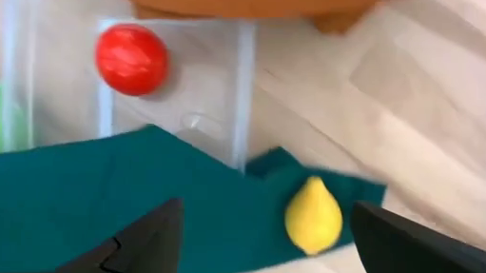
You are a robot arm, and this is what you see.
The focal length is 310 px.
Pushing the yellow fruit at pixel x=312, y=218 over toward the red ball: left or right, camera view? -> left
If a zoomed-in crop is centered on the red ball and I want it on the yellow fruit at pixel x=312, y=218 instead, which way do I slide the crop, right or left? -> right
If a horizontal line sweeps up the photo from its bottom edge, which would it touch first, the yellow fruit at pixel x=312, y=218 or the red ball? -> the yellow fruit
If a horizontal line sweeps up the photo from its bottom edge, which would it touch first, the red ball or the yellow fruit at pixel x=312, y=218? -> the yellow fruit
